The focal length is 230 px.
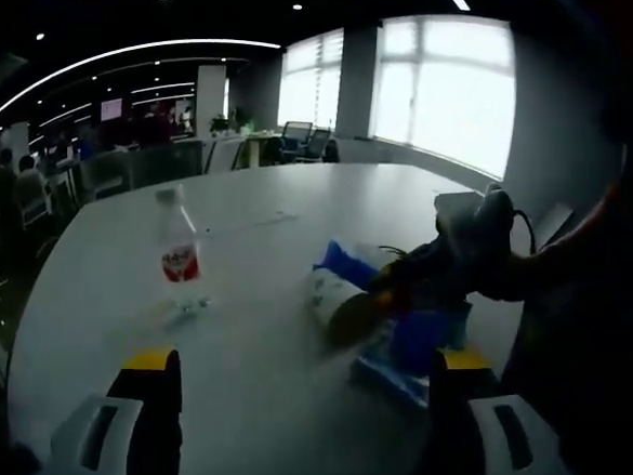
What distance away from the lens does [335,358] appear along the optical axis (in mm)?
249

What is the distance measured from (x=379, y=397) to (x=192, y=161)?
118.8 centimetres

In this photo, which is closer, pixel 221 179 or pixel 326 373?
pixel 326 373

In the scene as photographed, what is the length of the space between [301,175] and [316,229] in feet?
1.649

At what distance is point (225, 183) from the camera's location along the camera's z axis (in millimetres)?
818

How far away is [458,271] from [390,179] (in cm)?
101.1

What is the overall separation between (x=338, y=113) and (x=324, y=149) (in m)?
1.011

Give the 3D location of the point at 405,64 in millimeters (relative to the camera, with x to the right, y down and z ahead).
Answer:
(1119, -2206, 2129)

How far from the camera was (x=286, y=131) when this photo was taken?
3.326m

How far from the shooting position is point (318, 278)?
0.319 m

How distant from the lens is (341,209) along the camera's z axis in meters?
0.660

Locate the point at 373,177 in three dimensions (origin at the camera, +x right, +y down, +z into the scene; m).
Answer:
(0.278, -0.290, 1.067)

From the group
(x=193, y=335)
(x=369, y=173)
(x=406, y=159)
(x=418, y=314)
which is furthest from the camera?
(x=406, y=159)

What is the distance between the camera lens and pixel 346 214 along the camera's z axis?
627mm

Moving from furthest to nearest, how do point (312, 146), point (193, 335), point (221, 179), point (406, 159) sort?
point (312, 146) → point (406, 159) → point (221, 179) → point (193, 335)

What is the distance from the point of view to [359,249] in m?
0.356

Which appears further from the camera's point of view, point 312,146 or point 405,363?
point 312,146

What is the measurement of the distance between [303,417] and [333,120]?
376.3 centimetres

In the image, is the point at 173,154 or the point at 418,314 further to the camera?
the point at 173,154

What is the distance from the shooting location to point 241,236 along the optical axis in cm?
48.3

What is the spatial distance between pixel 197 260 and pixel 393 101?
122.33 inches

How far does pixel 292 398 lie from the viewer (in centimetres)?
19.8

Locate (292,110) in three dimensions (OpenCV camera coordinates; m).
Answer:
(-0.465, -2.485, 4.001)
